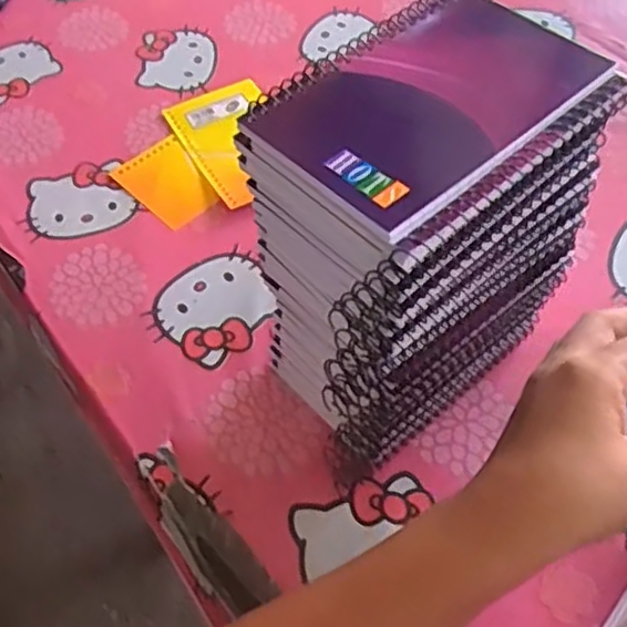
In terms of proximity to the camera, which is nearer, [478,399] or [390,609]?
[390,609]

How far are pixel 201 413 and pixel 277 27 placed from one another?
391mm

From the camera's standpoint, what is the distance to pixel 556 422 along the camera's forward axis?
0.995ft

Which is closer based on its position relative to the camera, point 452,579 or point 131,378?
point 452,579

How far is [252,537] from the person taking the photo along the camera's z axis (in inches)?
15.24

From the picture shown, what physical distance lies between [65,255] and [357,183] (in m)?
0.300

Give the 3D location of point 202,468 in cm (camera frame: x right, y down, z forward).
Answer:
(-6.2, 8.5, 40.9)

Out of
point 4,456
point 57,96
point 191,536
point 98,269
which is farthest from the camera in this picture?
point 4,456

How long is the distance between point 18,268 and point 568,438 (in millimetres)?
369

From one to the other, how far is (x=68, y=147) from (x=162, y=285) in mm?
161

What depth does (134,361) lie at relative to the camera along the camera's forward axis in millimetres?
453

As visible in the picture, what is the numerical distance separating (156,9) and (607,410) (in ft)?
1.790

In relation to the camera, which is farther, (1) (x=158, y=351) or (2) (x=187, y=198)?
(2) (x=187, y=198)

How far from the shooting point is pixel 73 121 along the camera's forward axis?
574 mm

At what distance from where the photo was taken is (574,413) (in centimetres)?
30.3

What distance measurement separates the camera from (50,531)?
139.1cm

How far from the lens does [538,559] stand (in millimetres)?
293

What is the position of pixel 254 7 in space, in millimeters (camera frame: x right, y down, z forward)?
(-55, -283, 666)

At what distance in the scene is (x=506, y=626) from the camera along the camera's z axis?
0.372 metres

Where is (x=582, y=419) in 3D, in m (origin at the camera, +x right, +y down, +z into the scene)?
(0.105, 0.041, 0.302)

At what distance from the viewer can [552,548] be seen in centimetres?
29.3

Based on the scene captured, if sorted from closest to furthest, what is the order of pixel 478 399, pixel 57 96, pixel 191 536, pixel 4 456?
pixel 191 536 → pixel 478 399 → pixel 57 96 → pixel 4 456

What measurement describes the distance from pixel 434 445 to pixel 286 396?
89 millimetres
